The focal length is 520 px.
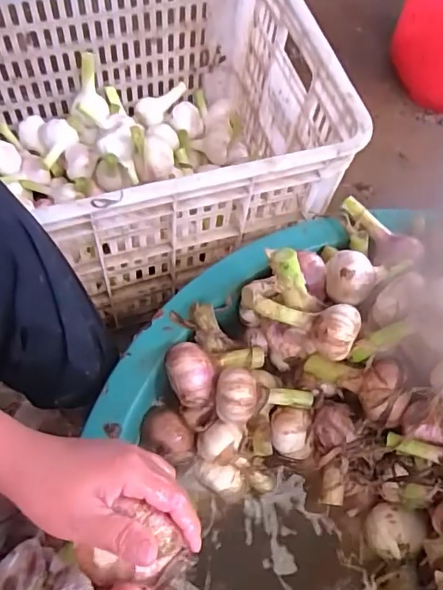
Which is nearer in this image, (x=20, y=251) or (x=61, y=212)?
(x=20, y=251)

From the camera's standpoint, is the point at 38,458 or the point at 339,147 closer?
the point at 38,458

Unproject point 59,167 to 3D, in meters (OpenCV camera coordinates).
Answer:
(-0.238, -0.181, 0.792)

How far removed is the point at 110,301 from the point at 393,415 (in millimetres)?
382

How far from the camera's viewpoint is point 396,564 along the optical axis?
464mm

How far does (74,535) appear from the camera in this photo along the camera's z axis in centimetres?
29.9

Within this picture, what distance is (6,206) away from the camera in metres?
0.394

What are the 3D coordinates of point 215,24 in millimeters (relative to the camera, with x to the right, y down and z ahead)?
(-9, -379, 790)

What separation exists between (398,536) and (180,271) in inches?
15.77

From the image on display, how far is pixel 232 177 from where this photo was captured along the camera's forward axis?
1.742ft

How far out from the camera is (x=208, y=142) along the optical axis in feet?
2.719

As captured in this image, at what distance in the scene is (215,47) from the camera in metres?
0.830

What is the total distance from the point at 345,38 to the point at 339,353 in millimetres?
853

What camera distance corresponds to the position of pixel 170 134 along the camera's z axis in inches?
31.31

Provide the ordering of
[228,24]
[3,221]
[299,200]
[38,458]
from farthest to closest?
[228,24], [299,200], [3,221], [38,458]

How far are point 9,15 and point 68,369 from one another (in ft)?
1.540

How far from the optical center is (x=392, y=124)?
968 mm

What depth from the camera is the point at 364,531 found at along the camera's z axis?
0.504 m

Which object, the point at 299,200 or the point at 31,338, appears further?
the point at 299,200

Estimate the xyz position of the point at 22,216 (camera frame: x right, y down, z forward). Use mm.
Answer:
(-152, -56, 406)

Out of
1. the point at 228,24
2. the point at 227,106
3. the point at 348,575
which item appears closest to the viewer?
the point at 348,575

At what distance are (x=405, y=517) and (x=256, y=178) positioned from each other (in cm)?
36.1

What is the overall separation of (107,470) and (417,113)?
0.914m
